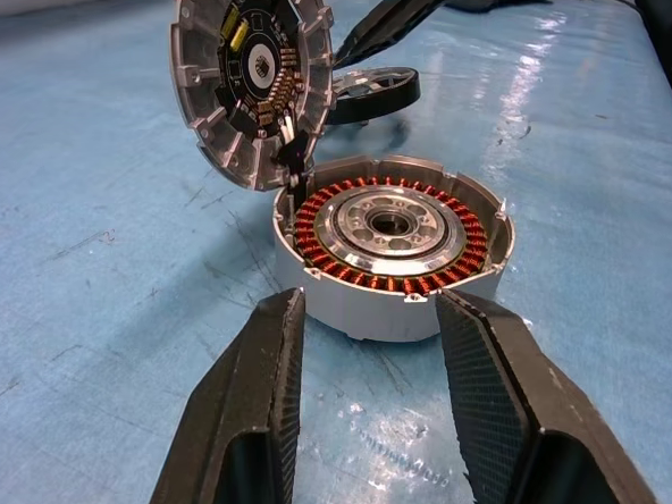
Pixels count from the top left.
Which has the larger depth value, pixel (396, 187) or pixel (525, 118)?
Pixel (525, 118)
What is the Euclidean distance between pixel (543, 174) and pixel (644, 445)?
174 mm
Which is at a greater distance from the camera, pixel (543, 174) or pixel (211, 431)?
Pixel (543, 174)
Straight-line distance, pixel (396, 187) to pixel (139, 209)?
130 mm
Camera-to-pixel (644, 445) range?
141 mm
